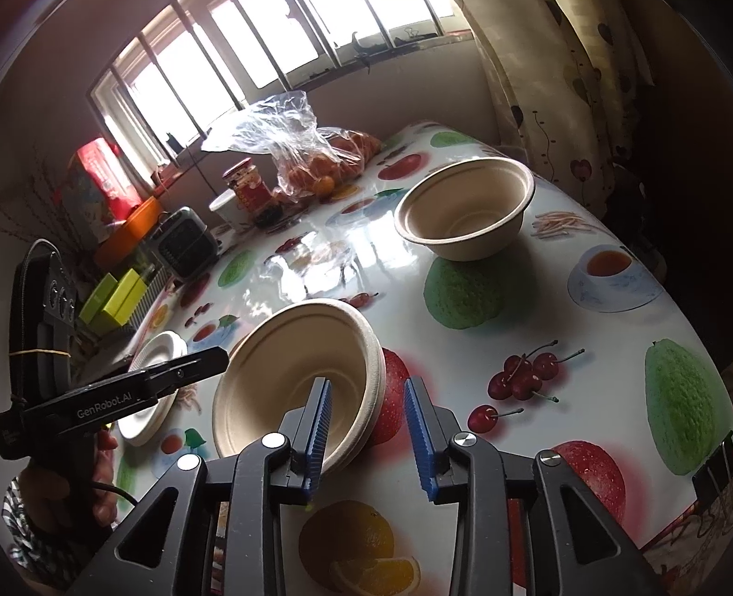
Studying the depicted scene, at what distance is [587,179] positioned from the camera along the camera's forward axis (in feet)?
1.203

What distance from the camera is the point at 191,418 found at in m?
0.255

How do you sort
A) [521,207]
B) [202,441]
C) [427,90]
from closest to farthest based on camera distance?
[521,207]
[202,441]
[427,90]

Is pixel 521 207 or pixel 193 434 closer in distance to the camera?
pixel 521 207

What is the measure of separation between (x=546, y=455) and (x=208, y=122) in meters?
0.944

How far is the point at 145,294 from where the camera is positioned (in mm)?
589

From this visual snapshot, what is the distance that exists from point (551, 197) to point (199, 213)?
0.920 m

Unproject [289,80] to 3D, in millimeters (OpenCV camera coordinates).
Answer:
(-201, -584, 585)

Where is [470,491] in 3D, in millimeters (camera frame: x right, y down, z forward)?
(25, 47, 55)

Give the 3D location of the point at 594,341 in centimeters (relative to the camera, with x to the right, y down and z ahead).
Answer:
(14.8, 2.6, 14.2)

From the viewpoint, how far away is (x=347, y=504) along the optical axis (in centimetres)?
14.6

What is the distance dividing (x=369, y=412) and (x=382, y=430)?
0.190 ft

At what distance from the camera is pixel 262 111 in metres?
0.471

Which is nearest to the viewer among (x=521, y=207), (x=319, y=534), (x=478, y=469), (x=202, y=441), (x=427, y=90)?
(x=478, y=469)

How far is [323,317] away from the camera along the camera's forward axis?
7.78 inches

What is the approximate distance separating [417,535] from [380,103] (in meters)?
0.786

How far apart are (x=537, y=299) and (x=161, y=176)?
3.388 feet

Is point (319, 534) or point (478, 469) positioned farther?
point (319, 534)

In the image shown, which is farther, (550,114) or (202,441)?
(550,114)

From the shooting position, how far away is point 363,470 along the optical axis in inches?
6.26

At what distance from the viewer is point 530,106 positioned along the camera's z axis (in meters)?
0.364

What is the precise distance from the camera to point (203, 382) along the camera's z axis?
285 millimetres

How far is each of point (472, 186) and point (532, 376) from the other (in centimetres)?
19.7
